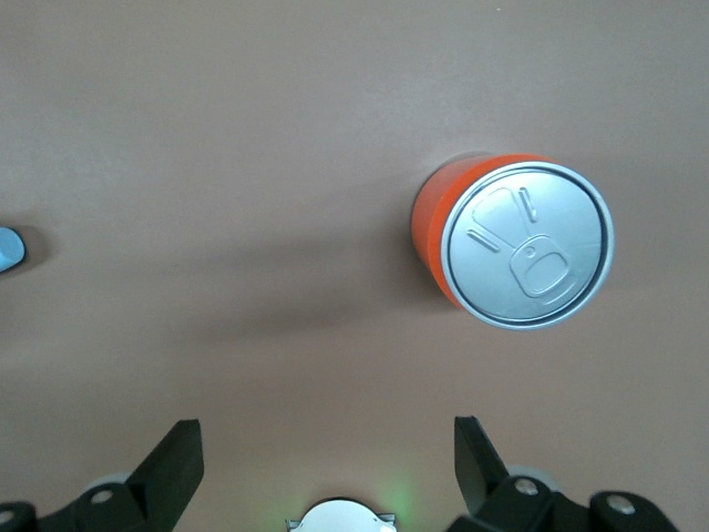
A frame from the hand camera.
Prompt: the depth at the cup at (x=8, y=247)? Spell it out.
Response: Twenty-four inches

Prompt: Give the 3D distance separating the spot at (x=483, y=374) and the cup at (x=8, y=247). Spell it out.
Response: Twenty-eight inches

Prompt: What's the depth to the spot at (x=437, y=263)? Spell it out.
Response: Seventeen inches

